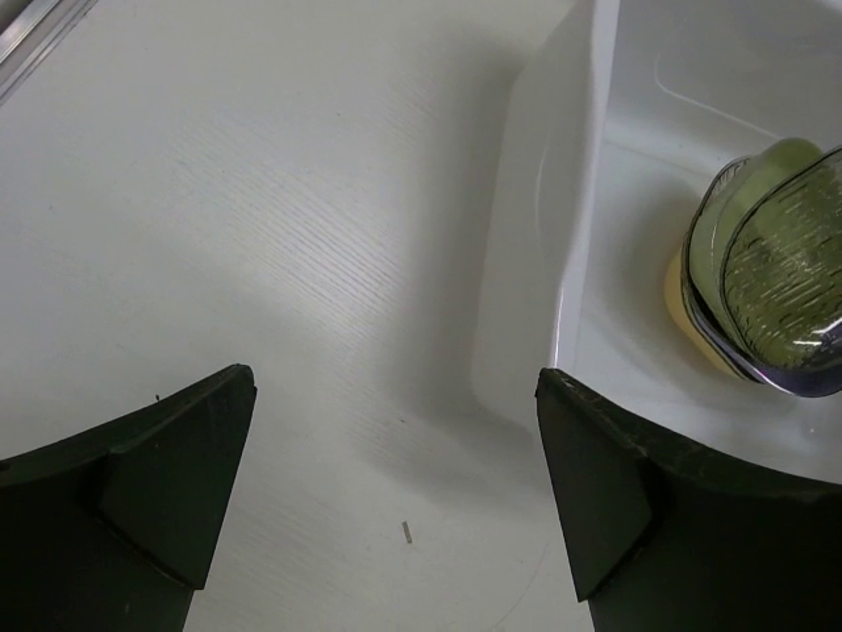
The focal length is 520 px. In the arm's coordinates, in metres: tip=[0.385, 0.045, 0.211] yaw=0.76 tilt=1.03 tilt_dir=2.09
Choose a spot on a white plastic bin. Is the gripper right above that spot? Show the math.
White plastic bin: pixel (645, 92)
Where the gripper would land: (295, 375)
Offset right in the picture ≈ 0.256 m
Offset up in the picture ≈ 0.217 m
Picture right, in the arm's axes = (cos(yaw), sin(yaw)) = (cos(0.76), sin(0.76)) = (0.725, 0.689)
Picture up, in the arm's axes = (-sin(yaw), cos(yaw)) = (-0.689, 0.725)
Move = offset right × picture right + offset up × picture up = 0.256 × (0.725, 0.689) + 0.217 × (-0.689, 0.725) = (0.036, 0.334) m
Goal = tip + move = (0.385, 0.045) + (0.036, 0.334) = (0.421, 0.379) m
Distance to move = √(0.036² + 0.334²) = 0.336 m
Lined up (within 0.02 m)? 0.336 ≥ 0.02, so no
